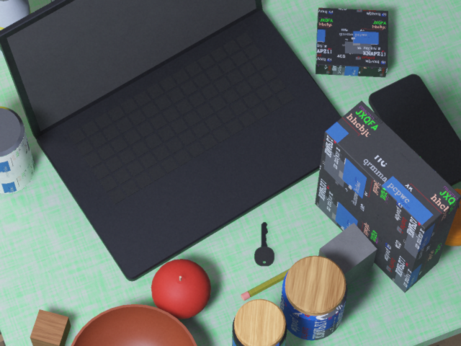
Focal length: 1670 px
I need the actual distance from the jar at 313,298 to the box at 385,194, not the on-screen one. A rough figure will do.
about 15 centimeters

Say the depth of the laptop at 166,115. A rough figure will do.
about 209 centimeters

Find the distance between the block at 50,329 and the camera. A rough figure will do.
about 195 centimeters

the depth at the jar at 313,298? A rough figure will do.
about 190 centimeters

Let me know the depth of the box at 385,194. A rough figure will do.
about 184 centimeters

